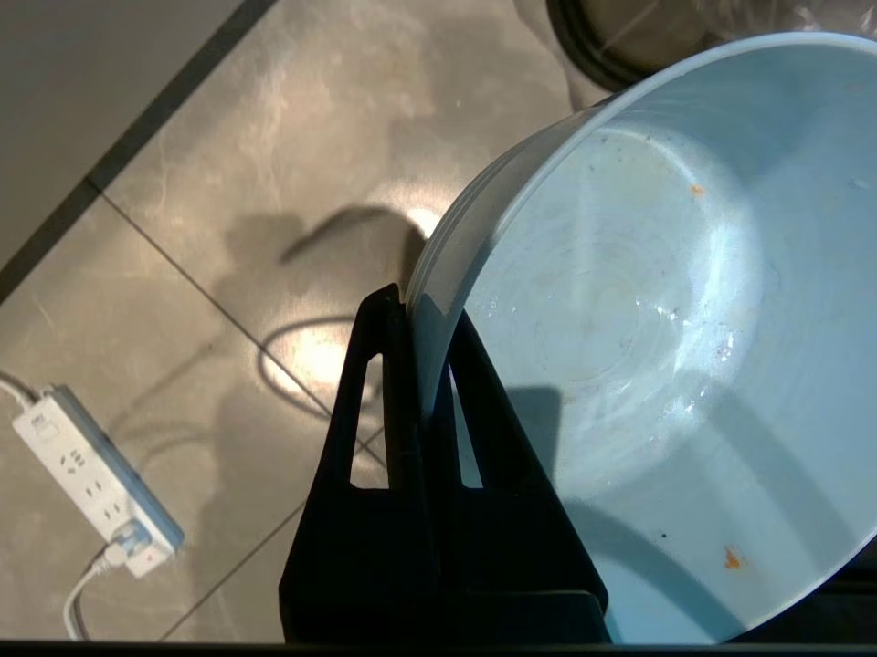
Q1. Let's figure out how wide the white power strip at 63,436 is.
A1. Best guess: 6.6 centimeters.

Q2. What is the true length of the white power strip at 63,436, not its size in pixels?
A2. Probably 21.3 centimeters.

